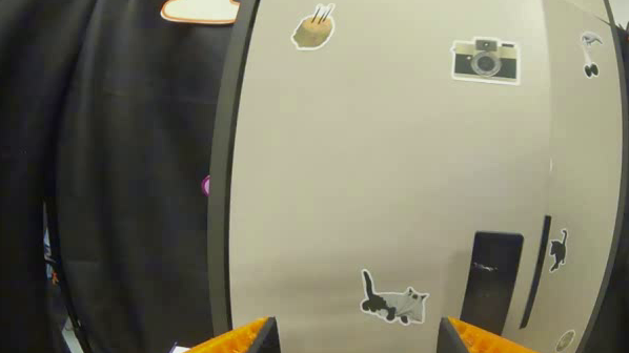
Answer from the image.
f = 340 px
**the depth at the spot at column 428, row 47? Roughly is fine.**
Around 0.25 metres

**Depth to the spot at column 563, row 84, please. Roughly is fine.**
Around 0.28 metres

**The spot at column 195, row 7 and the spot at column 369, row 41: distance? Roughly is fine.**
Around 0.50 metres

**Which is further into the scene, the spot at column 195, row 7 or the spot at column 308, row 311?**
The spot at column 195, row 7

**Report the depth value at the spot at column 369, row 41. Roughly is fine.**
Around 0.26 metres

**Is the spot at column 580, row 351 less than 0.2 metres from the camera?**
No

